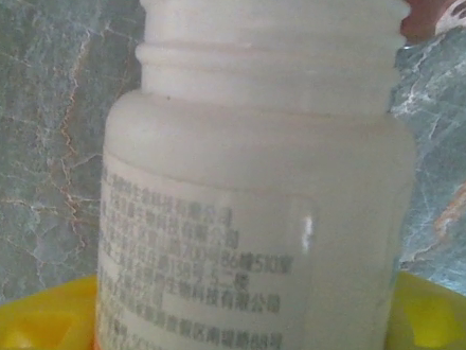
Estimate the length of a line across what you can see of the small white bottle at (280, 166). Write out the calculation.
Real span ~ 4.5 cm
Opposite edges: (103, 159), (413, 172)
Apparent span = sqrt((413 - 103)**2 + (172 - 159)**2) = 310 px
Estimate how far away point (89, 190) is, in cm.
13.8
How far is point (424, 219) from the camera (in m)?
0.118
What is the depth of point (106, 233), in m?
0.062
